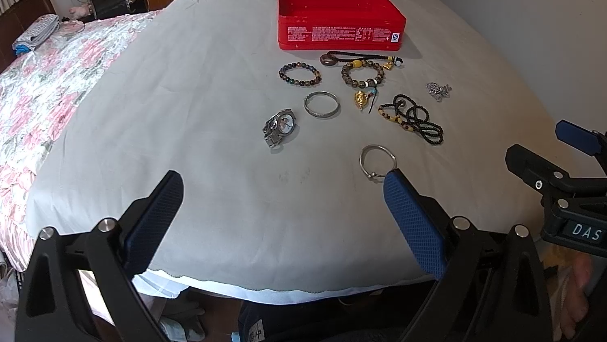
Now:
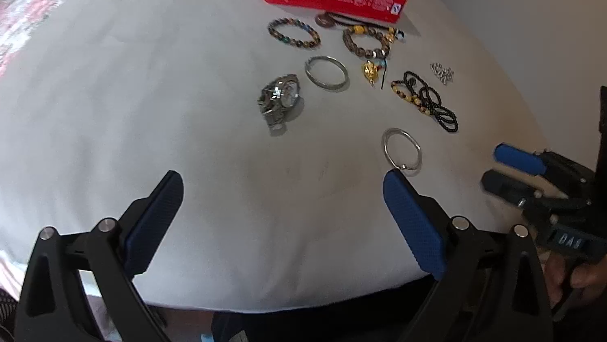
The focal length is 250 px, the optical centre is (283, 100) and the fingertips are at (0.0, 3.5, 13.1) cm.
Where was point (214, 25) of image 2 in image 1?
[238, 73]
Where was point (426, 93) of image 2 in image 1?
[414, 112]
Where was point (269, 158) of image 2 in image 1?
[267, 168]
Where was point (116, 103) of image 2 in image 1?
[167, 134]
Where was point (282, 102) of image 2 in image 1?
[280, 129]
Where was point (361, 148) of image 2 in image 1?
[339, 161]
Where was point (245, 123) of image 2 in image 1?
[253, 145]
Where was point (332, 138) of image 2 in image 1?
[317, 154]
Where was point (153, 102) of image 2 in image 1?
[192, 133]
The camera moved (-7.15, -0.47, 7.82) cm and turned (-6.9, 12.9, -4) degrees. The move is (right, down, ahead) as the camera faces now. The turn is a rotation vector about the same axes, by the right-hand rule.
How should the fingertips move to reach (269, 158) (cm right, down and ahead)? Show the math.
Same point in image 1: (267, 168)
Lens distortion: small
Corrected for the turn = (267, 168) rotated by (6.9, -12.9, 4) degrees = (206, 135)
Parallax in x = 206 − 269 = -63 px
Pixels from centre = 206 − 283 = -77 px
Depth = (focal length × move right − pixels from centre × move ahead) / parallax = (250 × (-7.15) − (-77) × 7.82) / (-63) = (-1787.5 − (-602.14)) / (-63) = -1185.36 / (-63) = 18.8 cm
Right of the camera = (x − centre x) × depth / focal length = (269 − 283) × 18.8 / 250 = -1.1 cm
Down from the camera = (y − centre y) × depth / focal length = (158 − 100) × 18.8 / 250 = 4.4 cm
From the fingertips = (right, down, depth) − fingertips = (-1.1, 4.4, 18.8) − (0.0, 3.5, 13.1) = (-1.1, 0.9, 5.7) cm
Between the fingers? no
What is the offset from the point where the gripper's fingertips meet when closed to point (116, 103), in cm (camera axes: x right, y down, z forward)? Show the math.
Same point in image 1: (167, 134)
Lens distortion: too large to triangulate
Depth ≈ 18.9 cm
Right of the camera ≈ -15.1 cm
Down from the camera ≈ 0.3 cm
From the fingertips = (right, down, depth) − fingertips = (-15.1, 0.3, 18.9) − (0.0, 3.5, 13.1) = (-15.1, -3.2, 5.8) cm
Between the fingers? no
